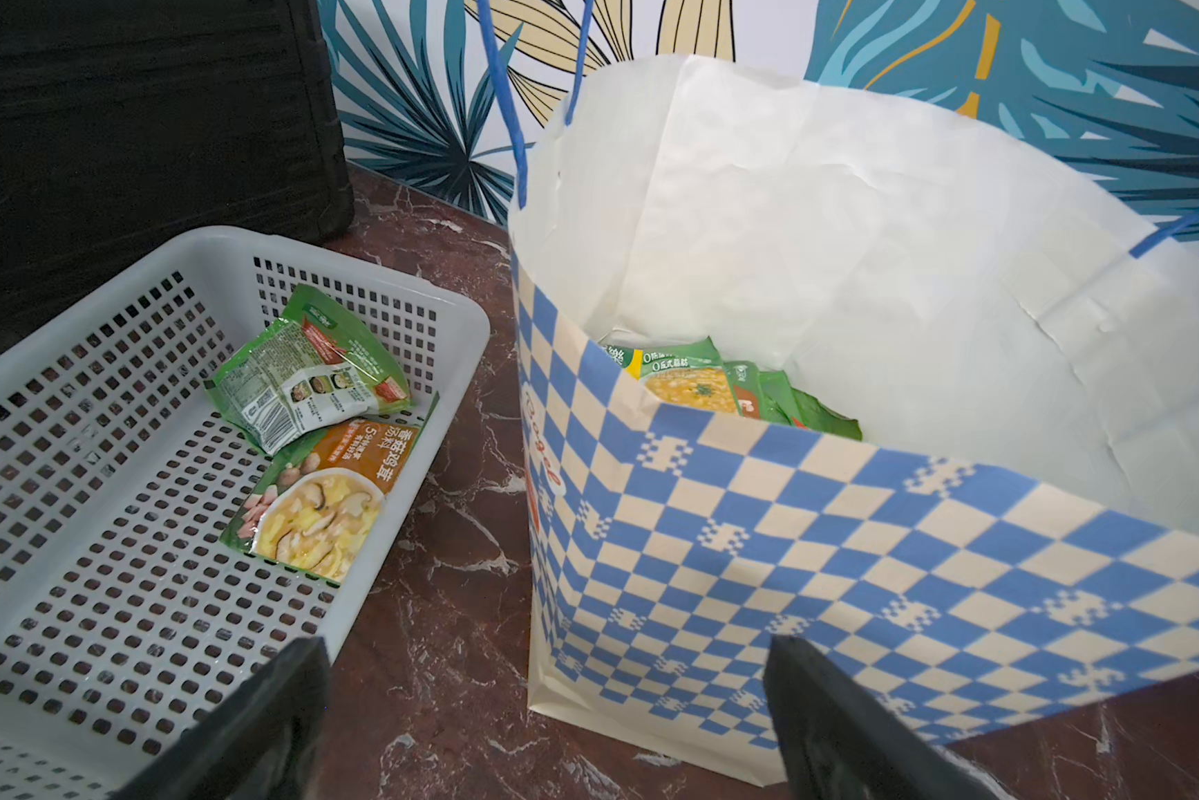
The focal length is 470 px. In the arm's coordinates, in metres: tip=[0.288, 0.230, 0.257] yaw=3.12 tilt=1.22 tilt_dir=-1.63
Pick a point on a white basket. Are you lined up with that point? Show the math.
White basket: pixel (72, 489)
Going straight down, the gripper lands at: (494, 792)
Offset right in the picture ≈ -0.297 m
Offset up in the picture ≈ 0.140 m
Picture right, in the arm's axes = (cos(yaw), sin(yaw)) = (cos(3.12), sin(3.12)) = (-1.000, 0.022)
Picture up, in the arm's axes = (-sin(yaw), cos(yaw)) = (-0.022, -1.000)
Move = offset right * picture right + offset up * picture up = -0.297 * (-1.000, 0.022) + 0.140 * (-0.022, -1.000) = (0.294, -0.147) m
New position = tip + move = (0.288, 0.230) + (0.294, -0.147) = (0.582, 0.083) m
Distance to move = sqrt(0.294^2 + (-0.147)^2) = 0.329 m
Lined up (within 0.02 m)? 0.329 >= 0.02, so no
